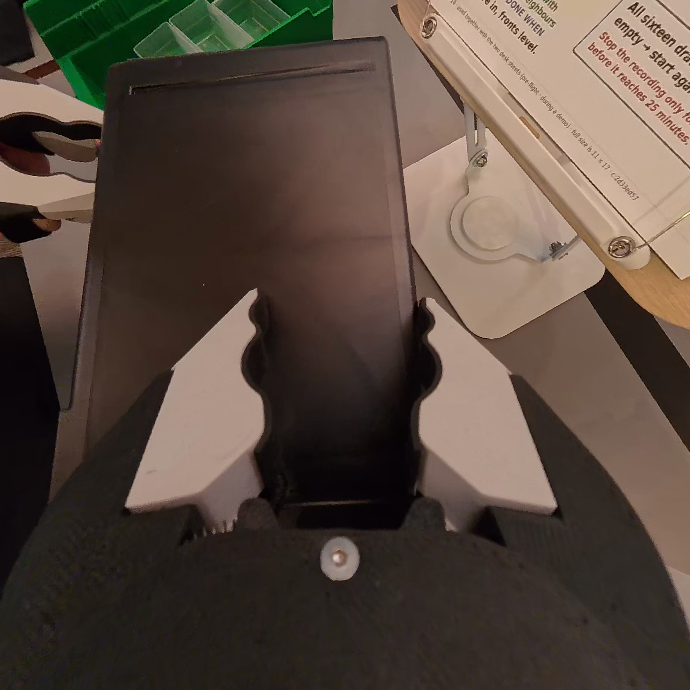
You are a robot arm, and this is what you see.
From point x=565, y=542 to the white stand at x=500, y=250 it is 36 centimeters.
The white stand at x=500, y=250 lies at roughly 36 centimeters from the camera.
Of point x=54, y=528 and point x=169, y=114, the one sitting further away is point x=169, y=114.
